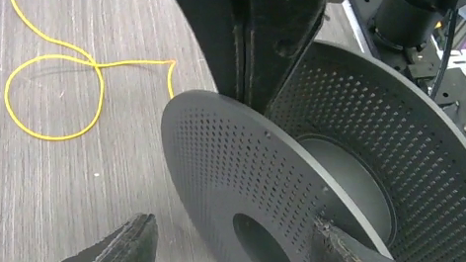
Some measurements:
Q1. From the camera's perspective, is 'to the left of the perforated flange at (x=253, y=190)' a wrong description of where the dark grey perforated spool at (x=343, y=96) is?
A1. yes

Q2. A speaker who always confuses left and right asks for 'the right one' of the dark grey perforated spool at (x=343, y=96) and the perforated flange at (x=253, y=190) in this picture. Which do they actually want, the dark grey perforated spool at (x=343, y=96) or the perforated flange at (x=253, y=190)?
A2. the perforated flange

